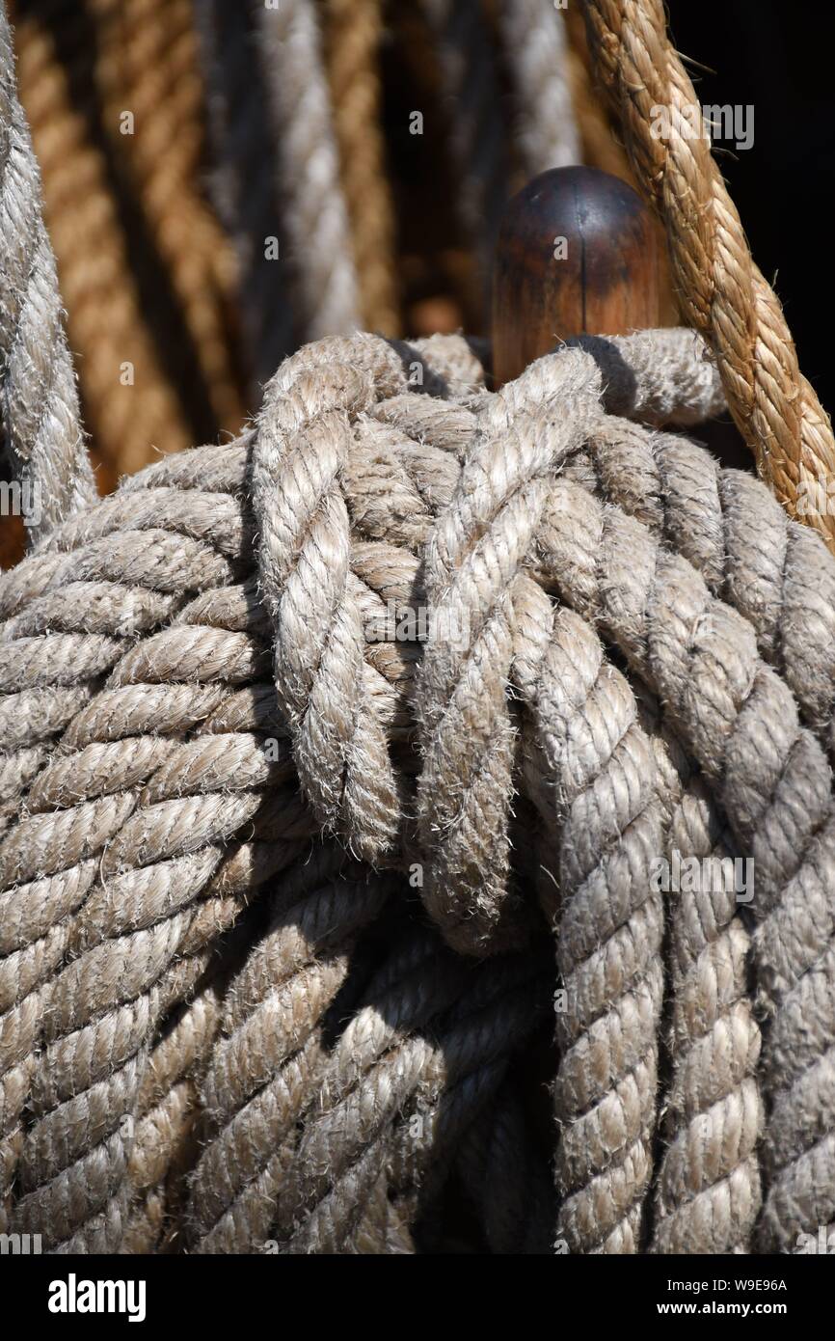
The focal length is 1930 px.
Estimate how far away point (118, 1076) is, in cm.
39.6
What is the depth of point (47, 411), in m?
0.452
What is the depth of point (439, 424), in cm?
43.1
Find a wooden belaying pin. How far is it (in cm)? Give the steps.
Position in the image: (571, 267)
Edge pixels: (497, 385), (622, 181)
Size in the image = sqrt((622 - 497)^2 + (385 - 181)^2) = 239 px
Physical size: about 5.8 cm
Depth = focal length * physical size / size in the image = 1930 * 5.8 / 239 = 46.8 cm
